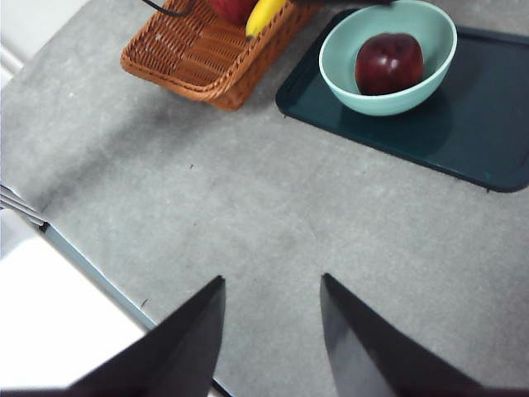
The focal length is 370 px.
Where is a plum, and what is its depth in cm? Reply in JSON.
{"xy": [388, 64], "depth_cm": 32.9}
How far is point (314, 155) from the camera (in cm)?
38.1
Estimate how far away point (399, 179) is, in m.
0.337
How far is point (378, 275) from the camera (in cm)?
30.5
